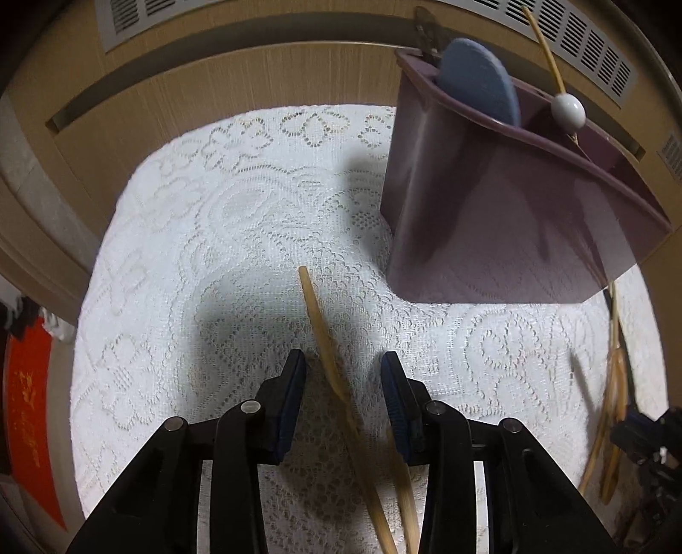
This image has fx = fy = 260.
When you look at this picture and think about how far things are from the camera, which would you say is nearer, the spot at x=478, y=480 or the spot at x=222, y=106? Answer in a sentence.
The spot at x=478, y=480 is nearer.
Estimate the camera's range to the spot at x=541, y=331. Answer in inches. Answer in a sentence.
It's roughly 5.0 inches from the lens.
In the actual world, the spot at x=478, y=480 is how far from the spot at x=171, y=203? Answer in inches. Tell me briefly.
roughly 10.4 inches
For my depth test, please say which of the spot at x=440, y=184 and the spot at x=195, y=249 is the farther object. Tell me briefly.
Looks like the spot at x=195, y=249.
